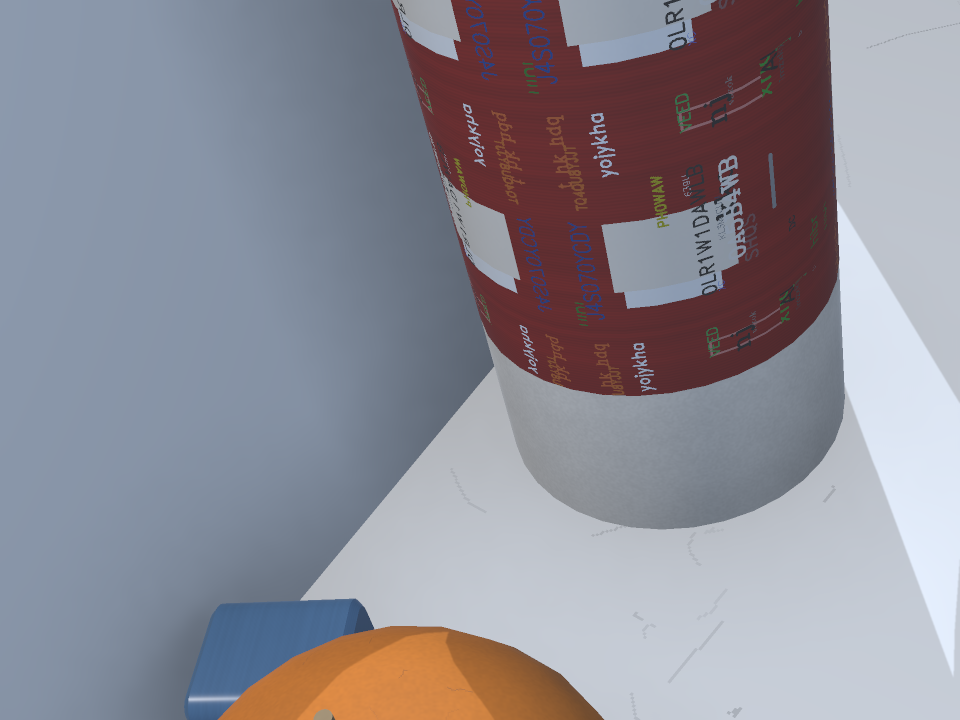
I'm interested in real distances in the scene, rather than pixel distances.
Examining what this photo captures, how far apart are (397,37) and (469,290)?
6.7 centimetres

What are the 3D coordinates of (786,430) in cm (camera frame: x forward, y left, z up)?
(27.1, -6.2, -1.4)

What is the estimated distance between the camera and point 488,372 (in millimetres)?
330

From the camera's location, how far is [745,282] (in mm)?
241

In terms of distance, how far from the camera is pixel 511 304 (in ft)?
0.84

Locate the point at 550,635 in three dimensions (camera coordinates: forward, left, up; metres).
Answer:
(0.268, -0.014, -0.055)

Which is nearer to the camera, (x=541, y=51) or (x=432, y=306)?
(x=541, y=51)

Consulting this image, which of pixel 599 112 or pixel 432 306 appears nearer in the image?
pixel 599 112

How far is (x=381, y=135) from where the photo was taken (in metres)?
0.27

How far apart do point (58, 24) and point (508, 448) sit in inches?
5.76

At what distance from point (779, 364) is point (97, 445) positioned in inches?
5.04

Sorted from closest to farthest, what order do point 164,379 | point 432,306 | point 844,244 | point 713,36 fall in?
1. point 713,36
2. point 164,379
3. point 432,306
4. point 844,244

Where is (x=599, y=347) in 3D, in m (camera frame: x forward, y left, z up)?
(0.249, -0.022, 0.002)

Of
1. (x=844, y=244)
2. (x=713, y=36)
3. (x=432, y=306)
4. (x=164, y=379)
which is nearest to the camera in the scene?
(x=713, y=36)

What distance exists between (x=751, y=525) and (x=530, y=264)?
7.9 cm

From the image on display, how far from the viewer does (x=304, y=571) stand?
0.29 m

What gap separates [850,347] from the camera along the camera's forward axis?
1.016ft

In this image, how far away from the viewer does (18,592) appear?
0.22 meters

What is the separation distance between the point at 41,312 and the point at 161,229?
0.03 meters

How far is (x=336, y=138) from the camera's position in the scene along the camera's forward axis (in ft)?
0.86

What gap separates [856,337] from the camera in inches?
12.27

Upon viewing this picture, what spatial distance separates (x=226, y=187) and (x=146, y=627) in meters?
0.08
